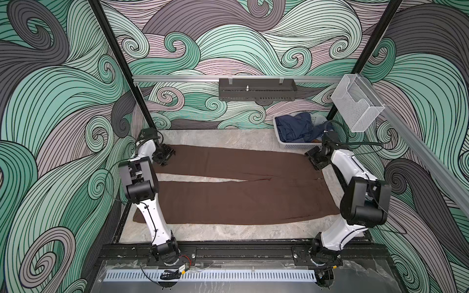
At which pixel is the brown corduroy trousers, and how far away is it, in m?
(288, 193), 0.928 m
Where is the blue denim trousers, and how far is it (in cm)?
(298, 127), 114.8 cm
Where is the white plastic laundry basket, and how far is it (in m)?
(315, 119), 1.209 m
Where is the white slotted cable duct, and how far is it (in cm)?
(140, 274), 70.5 cm
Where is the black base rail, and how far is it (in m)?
(320, 251), 0.650 m
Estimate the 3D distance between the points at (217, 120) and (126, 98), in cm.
54.6
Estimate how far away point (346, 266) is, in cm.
72.7
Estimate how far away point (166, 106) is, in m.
1.155
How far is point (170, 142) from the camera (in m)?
1.179
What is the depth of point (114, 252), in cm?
75.9
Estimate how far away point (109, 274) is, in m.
0.708
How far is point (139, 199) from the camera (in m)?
0.583
